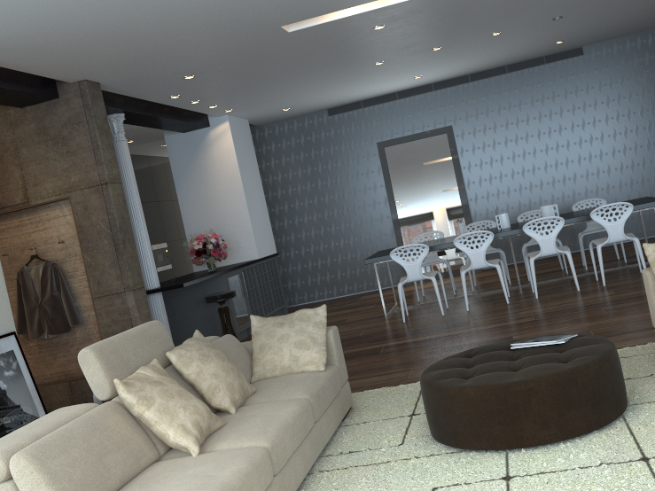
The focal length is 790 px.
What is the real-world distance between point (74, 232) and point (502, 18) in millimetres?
4944

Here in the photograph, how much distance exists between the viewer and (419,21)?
25.2ft

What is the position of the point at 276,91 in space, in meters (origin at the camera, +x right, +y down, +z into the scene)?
(-0.65, -1.95, 9.95)

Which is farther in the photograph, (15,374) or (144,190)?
(144,190)

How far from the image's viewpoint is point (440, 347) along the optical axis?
6.76m

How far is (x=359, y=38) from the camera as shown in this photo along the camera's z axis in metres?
7.89

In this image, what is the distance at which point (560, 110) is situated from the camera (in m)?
11.7

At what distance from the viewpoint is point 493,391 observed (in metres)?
3.75

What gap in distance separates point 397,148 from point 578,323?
20.5 ft

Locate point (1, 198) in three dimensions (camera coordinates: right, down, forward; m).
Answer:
(-3.07, -0.44, 7.47)

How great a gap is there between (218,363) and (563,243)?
8.69 m

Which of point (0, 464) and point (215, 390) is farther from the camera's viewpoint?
point (215, 390)

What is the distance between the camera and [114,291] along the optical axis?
730 centimetres

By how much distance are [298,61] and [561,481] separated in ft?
19.8

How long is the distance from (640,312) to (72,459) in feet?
16.0

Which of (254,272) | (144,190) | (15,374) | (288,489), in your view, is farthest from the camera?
(144,190)

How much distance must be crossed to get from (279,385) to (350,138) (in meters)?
8.21

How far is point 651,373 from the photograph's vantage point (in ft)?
14.9

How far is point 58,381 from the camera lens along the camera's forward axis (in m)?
7.56

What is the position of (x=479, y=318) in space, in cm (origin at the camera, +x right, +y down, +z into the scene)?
(151, 73, 781)

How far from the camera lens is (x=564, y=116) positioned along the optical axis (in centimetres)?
1174

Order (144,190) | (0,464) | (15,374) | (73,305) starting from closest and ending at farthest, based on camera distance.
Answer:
(0,464) < (15,374) < (73,305) < (144,190)

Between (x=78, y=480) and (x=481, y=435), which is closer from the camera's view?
(x=78, y=480)
